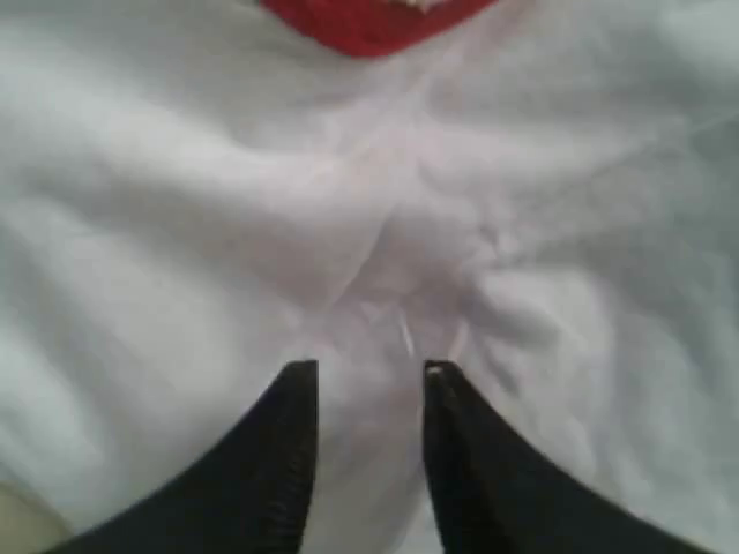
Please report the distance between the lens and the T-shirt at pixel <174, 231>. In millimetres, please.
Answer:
150 millimetres
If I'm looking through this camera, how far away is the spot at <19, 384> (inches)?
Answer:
6.4 inches
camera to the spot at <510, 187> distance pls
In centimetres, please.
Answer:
13.7 centimetres
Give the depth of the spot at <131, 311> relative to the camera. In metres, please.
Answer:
0.155 metres
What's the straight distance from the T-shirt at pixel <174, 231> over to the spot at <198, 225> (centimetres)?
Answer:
0.7 centimetres
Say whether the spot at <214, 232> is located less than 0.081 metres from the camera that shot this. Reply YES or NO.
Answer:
NO
